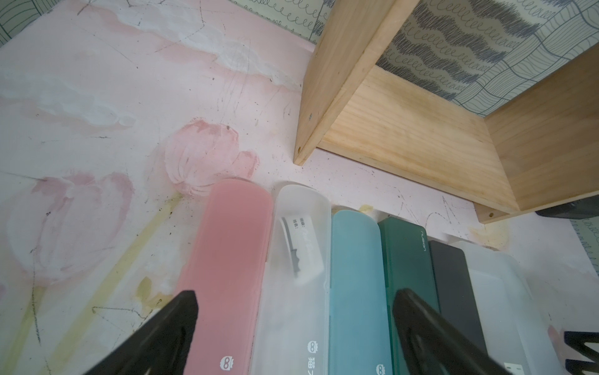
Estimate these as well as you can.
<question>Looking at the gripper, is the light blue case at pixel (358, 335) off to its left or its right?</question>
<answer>Right!</answer>
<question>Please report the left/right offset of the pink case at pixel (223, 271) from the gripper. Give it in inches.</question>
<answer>2.8 inches left.</answer>
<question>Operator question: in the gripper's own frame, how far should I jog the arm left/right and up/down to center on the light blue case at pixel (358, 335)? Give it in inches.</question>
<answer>Shift 2.7 inches right and 6.1 inches down.</answer>
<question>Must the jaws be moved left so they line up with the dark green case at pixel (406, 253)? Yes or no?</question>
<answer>No.</answer>
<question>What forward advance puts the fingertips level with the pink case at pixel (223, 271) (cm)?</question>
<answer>Something like 8.5 centimeters.</answer>
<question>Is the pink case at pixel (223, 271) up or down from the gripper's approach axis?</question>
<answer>Move down.</answer>
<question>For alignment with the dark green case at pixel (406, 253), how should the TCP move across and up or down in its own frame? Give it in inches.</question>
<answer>It's 6.0 inches right and 4.8 inches down.</answer>
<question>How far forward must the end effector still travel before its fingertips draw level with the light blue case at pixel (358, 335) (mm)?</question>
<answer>72 millimeters or so.</answer>
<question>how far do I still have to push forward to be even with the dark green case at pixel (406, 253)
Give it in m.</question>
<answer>Roughly 0.153 meters.</answer>
